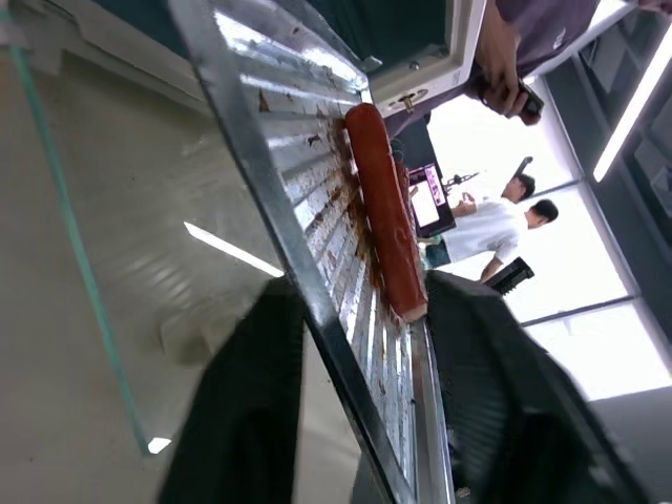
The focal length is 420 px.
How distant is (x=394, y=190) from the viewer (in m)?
0.177

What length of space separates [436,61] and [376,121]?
189 millimetres

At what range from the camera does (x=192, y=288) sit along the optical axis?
0.211 m

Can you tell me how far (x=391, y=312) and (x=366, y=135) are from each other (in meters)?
0.079

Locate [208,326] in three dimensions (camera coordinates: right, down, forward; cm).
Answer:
(-6.6, 3.7, 21.4)

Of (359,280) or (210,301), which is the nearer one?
(359,280)

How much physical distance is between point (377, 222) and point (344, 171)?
0.080 feet

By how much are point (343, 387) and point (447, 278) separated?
35mm

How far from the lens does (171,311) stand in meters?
0.194

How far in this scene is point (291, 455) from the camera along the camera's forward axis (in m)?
0.071

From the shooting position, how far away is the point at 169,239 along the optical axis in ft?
0.673

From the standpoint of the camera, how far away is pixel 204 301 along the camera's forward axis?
21.6 centimetres

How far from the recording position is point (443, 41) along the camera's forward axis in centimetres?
33.1

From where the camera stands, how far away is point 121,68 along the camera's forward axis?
0.201m

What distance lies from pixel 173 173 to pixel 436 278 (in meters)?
0.174

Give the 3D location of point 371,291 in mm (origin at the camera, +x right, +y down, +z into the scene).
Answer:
(12, 13, 141)

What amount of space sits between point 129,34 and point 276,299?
0.657 ft

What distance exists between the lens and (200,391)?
6.9cm

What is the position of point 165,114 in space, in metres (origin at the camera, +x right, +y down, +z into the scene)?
(-0.093, -0.076, 0.224)

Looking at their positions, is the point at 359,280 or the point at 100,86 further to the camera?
the point at 100,86
